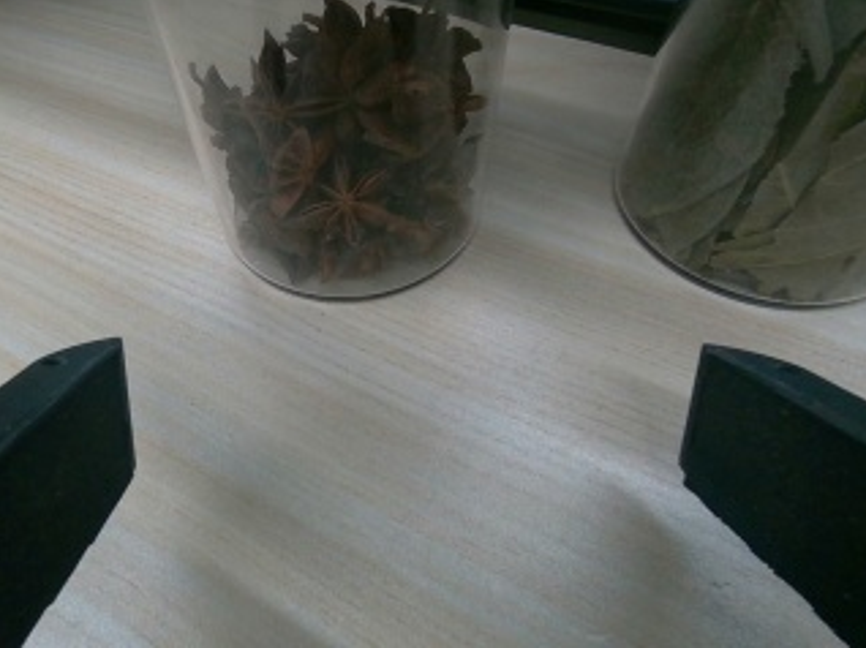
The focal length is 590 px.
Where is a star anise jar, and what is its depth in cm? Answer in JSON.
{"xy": [349, 145], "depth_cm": 10.4}
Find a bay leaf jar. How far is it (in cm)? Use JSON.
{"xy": [793, 145], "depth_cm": 10.0}
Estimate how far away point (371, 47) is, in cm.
9.0
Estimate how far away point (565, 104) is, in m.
0.168
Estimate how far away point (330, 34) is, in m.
0.088
